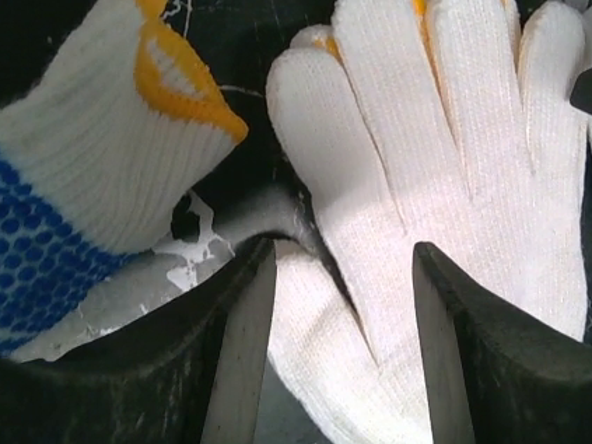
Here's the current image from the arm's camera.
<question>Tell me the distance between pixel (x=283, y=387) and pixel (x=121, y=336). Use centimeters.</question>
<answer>About 12.7 cm.</answer>
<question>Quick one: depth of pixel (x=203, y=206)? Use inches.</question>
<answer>About 7.0 in.</answer>
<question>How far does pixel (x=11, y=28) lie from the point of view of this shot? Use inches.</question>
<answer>About 5.8 in.</answer>
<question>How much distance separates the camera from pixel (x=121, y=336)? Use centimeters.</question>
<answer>About 8.7 cm.</answer>
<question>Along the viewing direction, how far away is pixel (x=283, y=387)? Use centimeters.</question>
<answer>About 20.5 cm.</answer>
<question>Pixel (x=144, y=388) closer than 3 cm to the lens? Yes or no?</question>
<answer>No.</answer>
